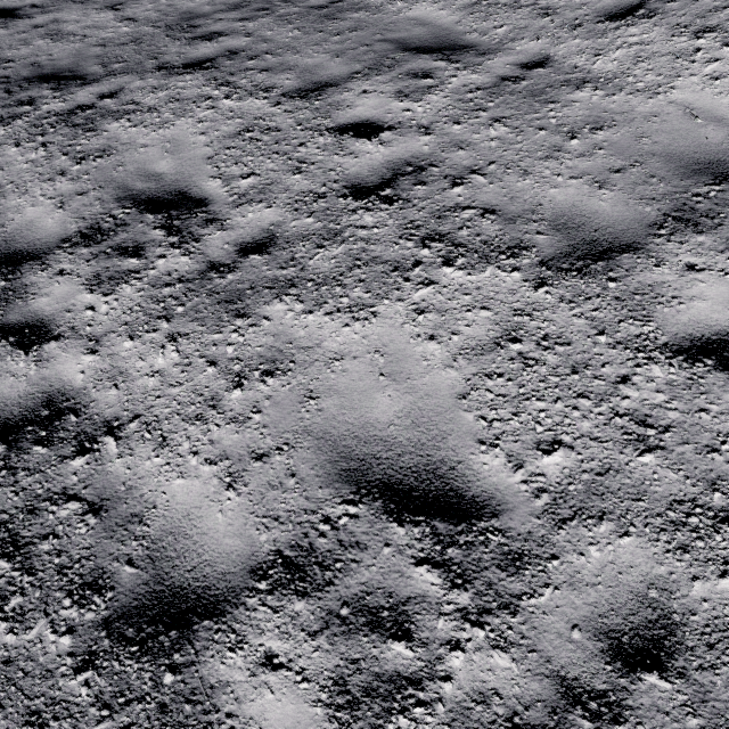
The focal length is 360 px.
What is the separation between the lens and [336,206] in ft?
12.4

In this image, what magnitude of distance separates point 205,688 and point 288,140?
16.8ft

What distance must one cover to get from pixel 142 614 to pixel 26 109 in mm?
7144

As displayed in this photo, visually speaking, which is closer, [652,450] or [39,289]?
[652,450]

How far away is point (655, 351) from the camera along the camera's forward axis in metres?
2.66

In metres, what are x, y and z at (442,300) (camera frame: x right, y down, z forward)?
(0.66, -0.54, 3.08)

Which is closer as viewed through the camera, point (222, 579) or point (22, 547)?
point (222, 579)

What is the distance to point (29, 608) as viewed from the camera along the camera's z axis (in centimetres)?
242

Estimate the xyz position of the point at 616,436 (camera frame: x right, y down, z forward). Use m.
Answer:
(1.70, 0.49, 2.46)

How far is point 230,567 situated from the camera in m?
2.44

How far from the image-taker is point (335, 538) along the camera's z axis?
95.6 inches

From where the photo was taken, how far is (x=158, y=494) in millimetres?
2705

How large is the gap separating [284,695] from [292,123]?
5486mm

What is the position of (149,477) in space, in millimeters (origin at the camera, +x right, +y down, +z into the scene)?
(-1630, 861, 2768)

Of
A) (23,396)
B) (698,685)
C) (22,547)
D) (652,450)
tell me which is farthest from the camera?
(23,396)

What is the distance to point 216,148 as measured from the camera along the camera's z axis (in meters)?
4.47

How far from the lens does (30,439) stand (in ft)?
9.84

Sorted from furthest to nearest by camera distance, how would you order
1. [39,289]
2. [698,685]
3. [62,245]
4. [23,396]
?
[62,245], [39,289], [23,396], [698,685]

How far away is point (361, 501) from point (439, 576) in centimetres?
66

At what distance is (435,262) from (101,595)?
11.6ft

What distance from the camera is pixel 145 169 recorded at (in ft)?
14.6

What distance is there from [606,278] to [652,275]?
340 mm

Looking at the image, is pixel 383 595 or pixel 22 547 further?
pixel 22 547
